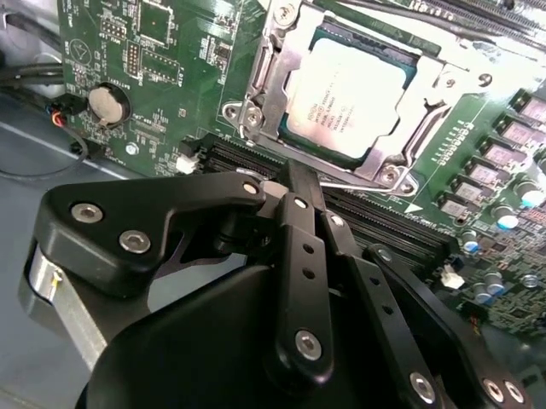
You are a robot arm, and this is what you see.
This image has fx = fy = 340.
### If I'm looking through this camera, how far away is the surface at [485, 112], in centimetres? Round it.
That's 14 centimetres.

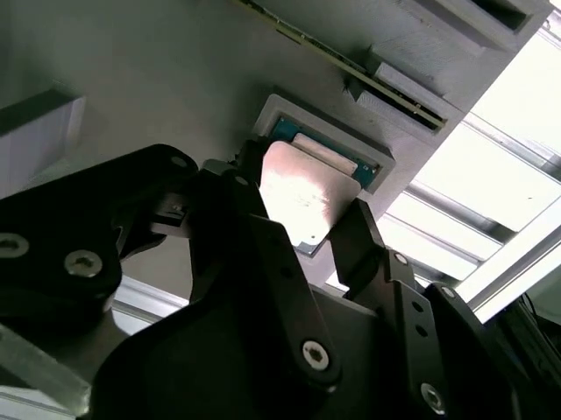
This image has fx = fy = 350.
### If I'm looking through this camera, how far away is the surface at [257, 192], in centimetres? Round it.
That's 11 centimetres.

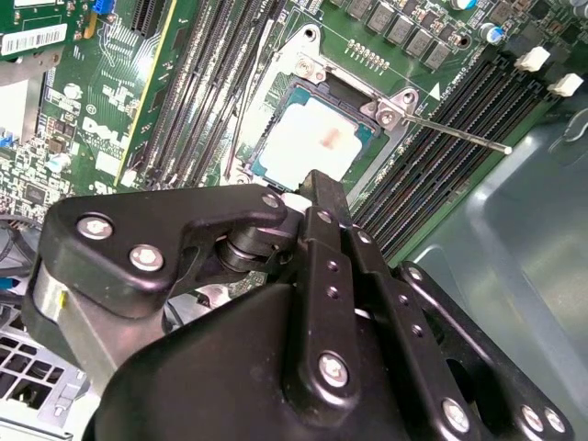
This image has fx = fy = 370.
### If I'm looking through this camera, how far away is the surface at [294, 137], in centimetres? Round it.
That's 18 centimetres.

